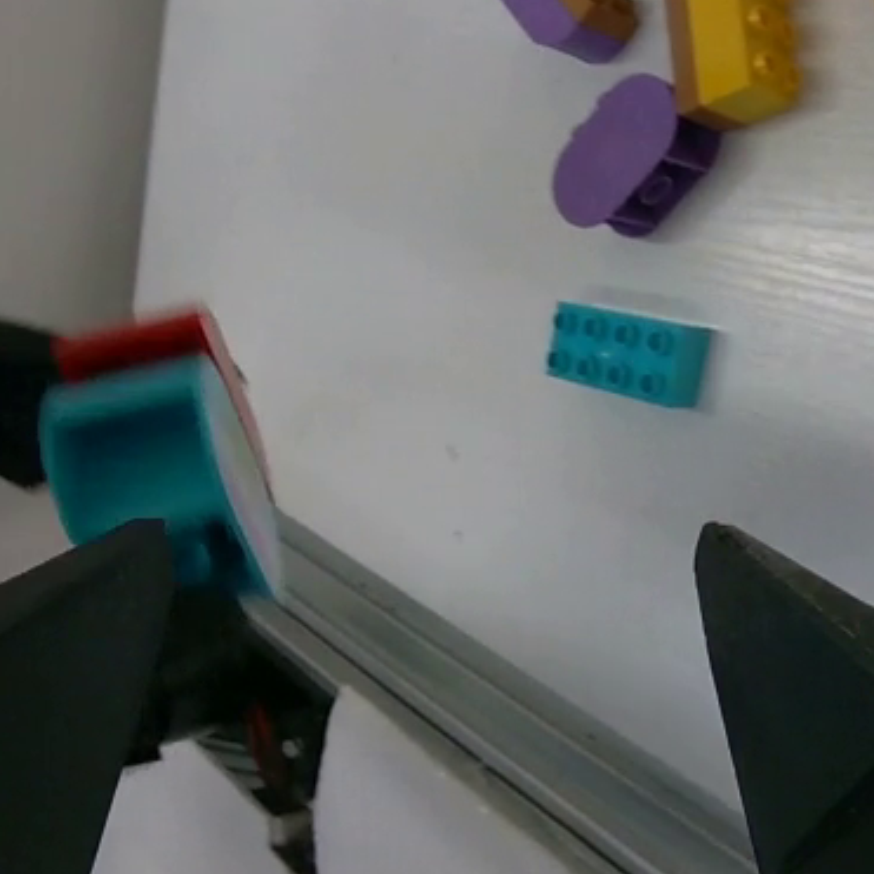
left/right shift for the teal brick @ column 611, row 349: Right 6 centimeters
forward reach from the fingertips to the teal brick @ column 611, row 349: 17 centimeters
